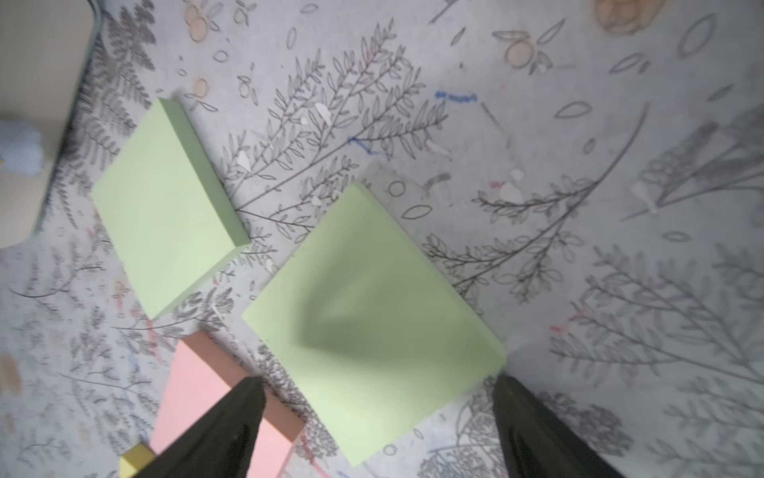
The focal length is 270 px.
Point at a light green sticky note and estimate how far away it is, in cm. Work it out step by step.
Position in the image: (380, 344)
Edges: (305, 240), (432, 412)
Size in the image = sqrt((432 - 305)^2 + (412 - 240)^2) = 214 px
Physical size: about 8.0 cm
Depth = focal length * physical size / size in the image = 270 * 8.0 / 214 = 10.1 cm
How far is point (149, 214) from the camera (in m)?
0.137
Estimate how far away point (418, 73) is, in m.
0.095
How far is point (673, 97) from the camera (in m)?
0.074
